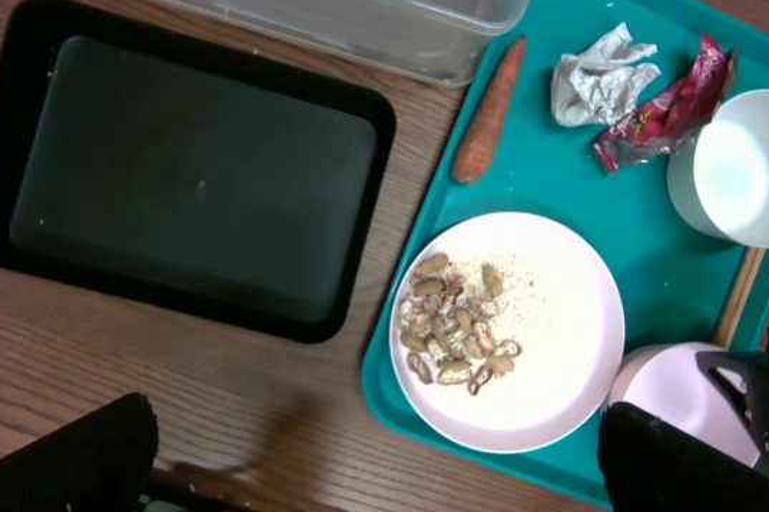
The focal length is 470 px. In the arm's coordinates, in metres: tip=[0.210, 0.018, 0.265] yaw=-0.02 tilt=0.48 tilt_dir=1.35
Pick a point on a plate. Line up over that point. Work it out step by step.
Plate: at (531, 405)
Where the gripper would land: (340, 304)
Offset right in the image ≈ 0.156 m
Offset up in the image ≈ -0.082 m
Image right, in the arm's axes = (cos(yaw), sin(yaw)) = (cos(-0.02), sin(-0.02)) = (1.000, -0.020)
Image up, in the arm's axes = (-sin(yaw), cos(yaw)) = (0.020, 1.000)
Move = offset right × image right + offset up × image up = 0.156 × (1.000, -0.020) + (-0.082) × (0.020, 1.000) = (0.154, -0.085) m
New position = tip + move = (0.210, 0.018) + (0.154, -0.085) = (0.364, -0.067) m
Distance to move = √(0.154² + (-0.085)²) = 0.176 m
Lined up to begin with (within 0.02 m)? 0.176 ≥ 0.02, so no
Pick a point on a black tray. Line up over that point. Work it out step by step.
Black tray: at (175, 166)
Where the gripper would land: (340, 304)
Offset right in the image ≈ -0.125 m
Offset up in the image ≈ 0.103 m
Image right, in the arm's axes = (cos(yaw), sin(yaw)) = (cos(-0.02), sin(-0.02)) = (1.000, -0.020)
Image up, in the arm's axes = (-sin(yaw), cos(yaw)) = (0.020, 1.000)
Move = offset right × image right + offset up × image up = -0.125 × (1.000, -0.020) + 0.103 × (0.020, 1.000) = (-0.123, 0.105) m
New position = tip + move = (0.210, 0.018) + (-0.123, 0.105) = (0.087, 0.123) m
Distance to move = √((-0.123)² + 0.105²) = 0.162 m
Lined up to begin with (within 0.02 m)? 0.162 ≥ 0.02, so no
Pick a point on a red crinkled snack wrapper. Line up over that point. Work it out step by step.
Red crinkled snack wrapper: at (662, 125)
Where the gripper would land: (340, 304)
Offset right in the image ≈ 0.255 m
Offset up in the image ≈ 0.146 m
Image right, in the arm's axes = (cos(yaw), sin(yaw)) = (cos(-0.02), sin(-0.02)) = (1.000, -0.020)
Image up, in the arm's axes = (-sin(yaw), cos(yaw)) = (0.020, 1.000)
Move = offset right × image right + offset up × image up = 0.255 × (1.000, -0.020) + 0.146 × (0.020, 1.000) = (0.258, 0.141) m
New position = tip + move = (0.210, 0.018) + (0.258, 0.141) = (0.468, 0.159) m
Distance to move = √(0.258² + 0.141²) = 0.294 m
Lined up to begin with (within 0.02 m)? 0.294 ≥ 0.02, so no
